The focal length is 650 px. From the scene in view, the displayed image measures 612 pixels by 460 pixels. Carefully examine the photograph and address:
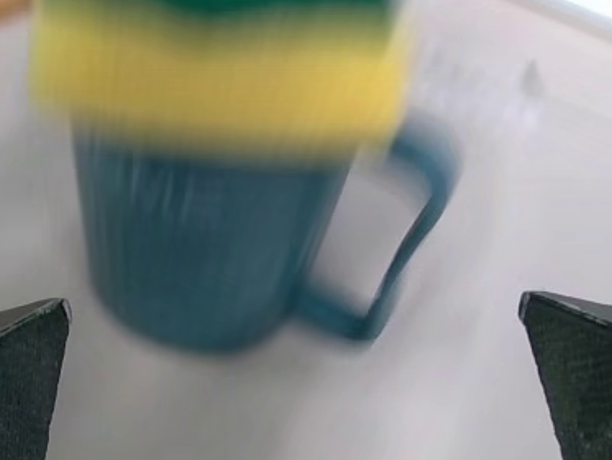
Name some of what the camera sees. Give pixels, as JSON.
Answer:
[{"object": "teal mug", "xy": [223, 249]}]

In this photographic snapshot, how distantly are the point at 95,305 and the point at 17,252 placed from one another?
1.28 inches

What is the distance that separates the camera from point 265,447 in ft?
0.548

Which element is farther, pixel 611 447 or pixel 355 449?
pixel 355 449

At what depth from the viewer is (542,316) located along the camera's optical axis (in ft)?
0.330

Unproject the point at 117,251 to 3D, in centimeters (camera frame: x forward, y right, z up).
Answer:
(16.0, -4.8, -0.5)

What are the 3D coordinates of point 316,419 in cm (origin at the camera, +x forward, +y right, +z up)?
(17.4, 0.3, -5.1)

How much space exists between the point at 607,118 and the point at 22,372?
0.297 meters

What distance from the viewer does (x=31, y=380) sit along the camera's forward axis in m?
0.081

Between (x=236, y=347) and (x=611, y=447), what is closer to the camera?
(x=611, y=447)

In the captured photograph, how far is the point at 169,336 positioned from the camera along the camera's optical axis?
17.8 centimetres

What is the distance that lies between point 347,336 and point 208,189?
0.077 metres

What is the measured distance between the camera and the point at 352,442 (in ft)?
0.564

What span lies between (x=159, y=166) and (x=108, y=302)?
67 millimetres

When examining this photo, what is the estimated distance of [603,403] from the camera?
0.085 meters

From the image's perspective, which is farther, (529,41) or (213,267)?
(529,41)

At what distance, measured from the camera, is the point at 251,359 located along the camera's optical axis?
0.600 feet

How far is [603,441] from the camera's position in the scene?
0.275ft
